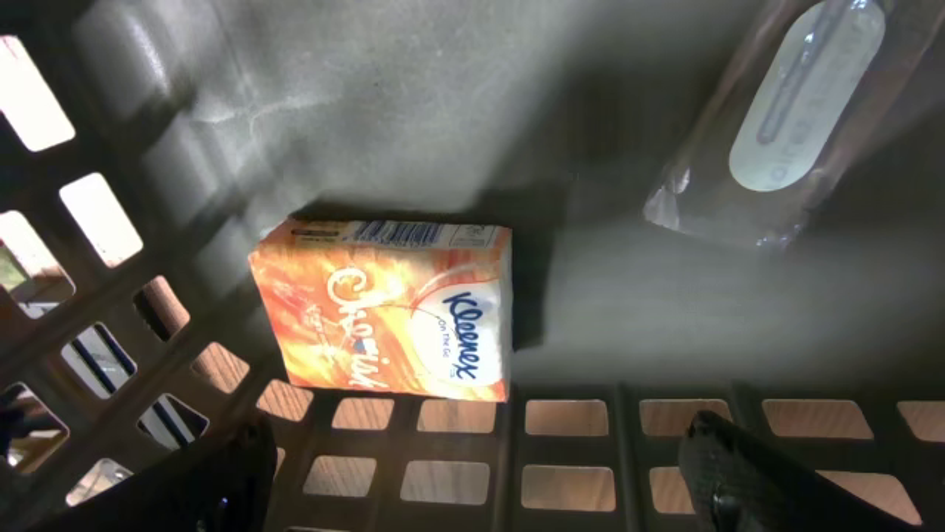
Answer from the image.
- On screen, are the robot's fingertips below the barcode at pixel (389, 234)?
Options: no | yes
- yes
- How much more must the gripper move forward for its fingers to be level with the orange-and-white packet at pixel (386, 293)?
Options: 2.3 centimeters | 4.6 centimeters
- 4.6 centimeters
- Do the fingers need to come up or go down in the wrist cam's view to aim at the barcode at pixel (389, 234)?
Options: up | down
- up
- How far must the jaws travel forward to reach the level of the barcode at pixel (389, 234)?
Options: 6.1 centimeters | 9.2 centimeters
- 6.1 centimeters
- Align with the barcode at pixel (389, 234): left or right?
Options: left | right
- left
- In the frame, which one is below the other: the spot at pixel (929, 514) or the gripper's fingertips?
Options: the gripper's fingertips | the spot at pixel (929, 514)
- the spot at pixel (929, 514)
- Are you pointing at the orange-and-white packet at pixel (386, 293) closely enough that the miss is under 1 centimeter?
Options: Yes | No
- No
